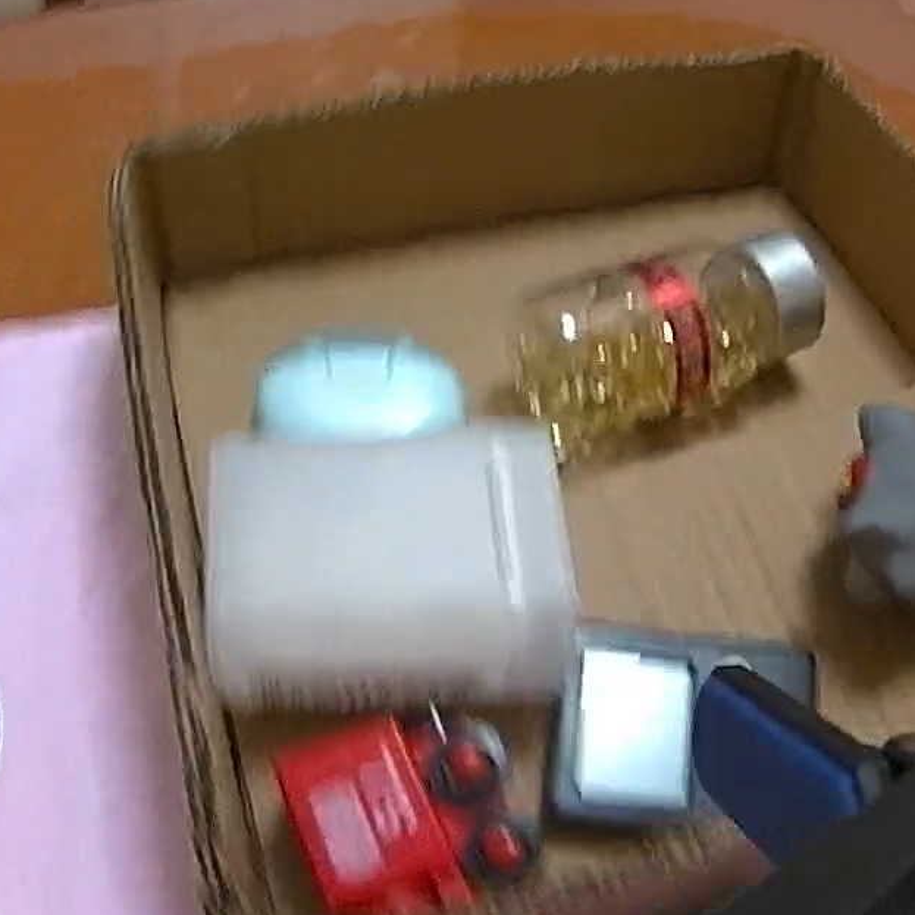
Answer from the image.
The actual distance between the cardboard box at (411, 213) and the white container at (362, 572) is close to 171 millimeters.
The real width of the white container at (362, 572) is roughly 82 millimeters.
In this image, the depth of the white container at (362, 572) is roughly 242 millimeters.
